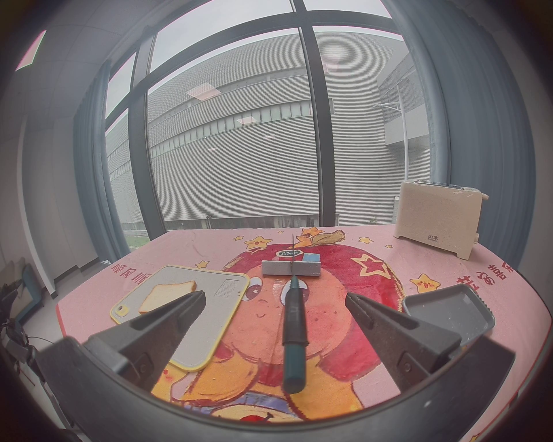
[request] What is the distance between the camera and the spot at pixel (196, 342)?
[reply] I'd say 6.2 inches.
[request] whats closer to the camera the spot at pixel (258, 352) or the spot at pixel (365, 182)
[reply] The spot at pixel (258, 352), I think.
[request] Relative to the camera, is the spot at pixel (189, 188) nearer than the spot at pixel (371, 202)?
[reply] No
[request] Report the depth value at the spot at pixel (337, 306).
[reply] Around 8.0 inches.
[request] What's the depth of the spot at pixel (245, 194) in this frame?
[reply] It's roughly 39.3 inches from the lens.
